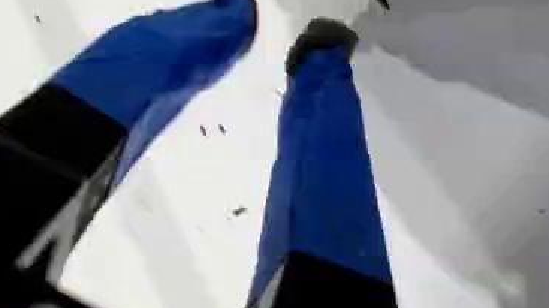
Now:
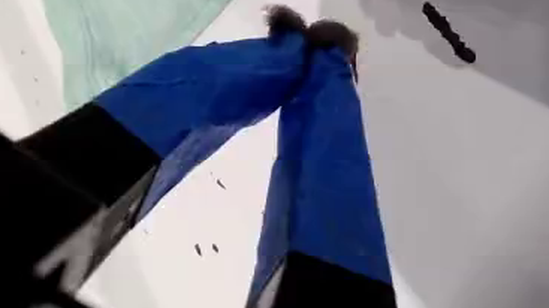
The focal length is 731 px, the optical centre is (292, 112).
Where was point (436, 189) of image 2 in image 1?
[495, 70]
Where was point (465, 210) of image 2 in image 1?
[532, 95]
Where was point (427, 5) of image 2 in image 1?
out of view
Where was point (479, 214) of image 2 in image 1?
out of view
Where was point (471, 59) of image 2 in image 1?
out of view
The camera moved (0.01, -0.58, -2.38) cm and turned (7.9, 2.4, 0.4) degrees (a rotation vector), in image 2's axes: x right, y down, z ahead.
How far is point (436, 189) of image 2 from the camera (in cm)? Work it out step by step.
In image 1: (495, 70)
Lens distortion: small
With the camera's turn undone = (495, 70) rotated by (-7.9, -2.4, -0.4) degrees = (463, 170)
Shift in x = 463 - 436 = 27 px
Pixels from centre = 463 - 292 = 171 px
Depth = (focal length * move right - pixels from centre * move ahead) / shift = (731 * 0.01 - 171 * (-2.38)) / 27 = (7.31 - (-406.98)) / 27 = 414.29 / 27 = 15.3 cm
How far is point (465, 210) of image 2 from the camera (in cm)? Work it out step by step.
In image 1: (532, 95)
Lens distortion: small
With the camera's turn undone = (532, 95) rotated by (-7.9, -2.4, -0.4) degrees = (500, 194)
Shift in x = 500 - 465 = 35 px
Pixels from centre = 500 - 292 = 208 px
Depth = (focal length * move right - pixels from centre * move ahead) / shift = (731 * 0.01 - 208 * (-2.38)) / 35 = (7.31 - (-495.04)) / 35 = 502.35 / 35 = 14.4 cm
